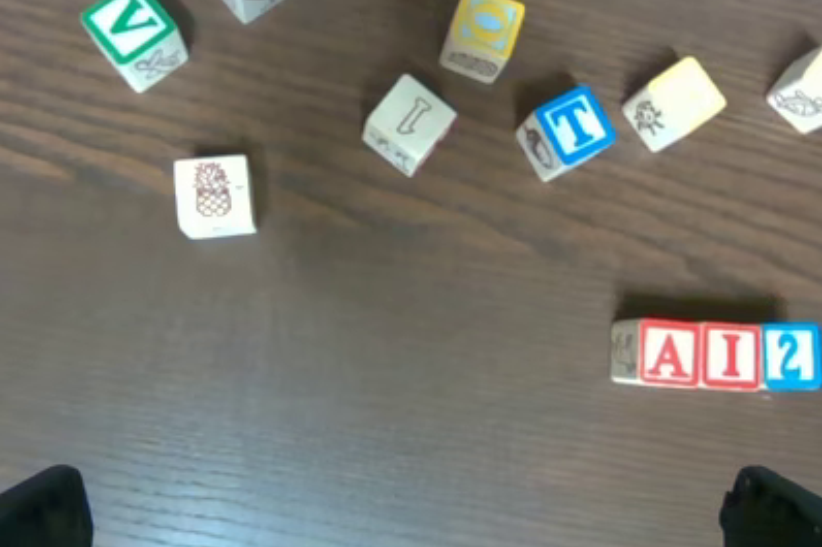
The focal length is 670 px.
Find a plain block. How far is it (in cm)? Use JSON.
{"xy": [407, 124], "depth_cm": 29.8}
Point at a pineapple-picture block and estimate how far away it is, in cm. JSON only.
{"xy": [211, 178], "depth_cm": 28.4}
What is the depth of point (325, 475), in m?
0.305
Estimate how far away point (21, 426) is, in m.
0.291
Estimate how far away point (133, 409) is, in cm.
29.8
